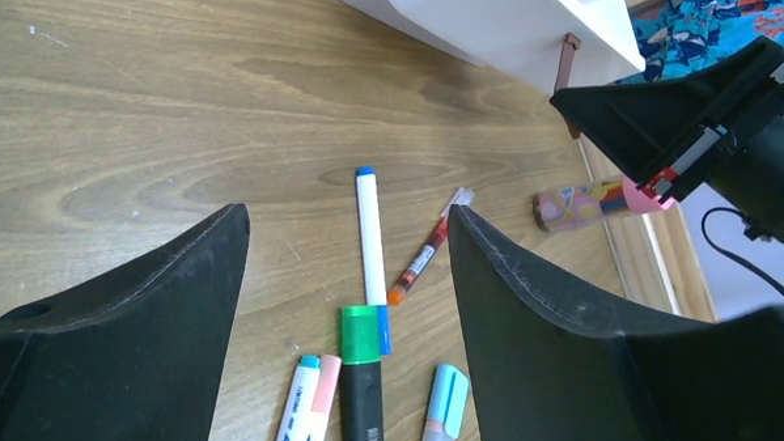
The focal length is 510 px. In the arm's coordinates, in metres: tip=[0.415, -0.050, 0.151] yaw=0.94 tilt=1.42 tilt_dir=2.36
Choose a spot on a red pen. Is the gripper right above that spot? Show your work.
Red pen: pixel (407, 279)
Spot straight below the gripper: (145, 287)
Gap right in the image ≈ 0.177 m
Gap up in the image ≈ 0.033 m
Image right, in the arm's axes = (cos(yaw), sin(yaw)) = (cos(0.94), sin(0.94)) = (0.590, 0.808)
Image up, in the arm's axes = (-sin(yaw), cos(yaw)) = (-0.808, 0.590)
Move = gap right × image right + gap up × image up = 0.177 × (0.590, 0.808) + 0.033 × (-0.808, 0.590) = (0.078, 0.162) m
Target = tip + move = (0.415, -0.050) + (0.078, 0.162) = (0.493, 0.112) m
Length of the move = √(0.078² + 0.162²) = 0.180 m
Lined up (within 0.02 m)? 0.180 ≥ 0.02, so no
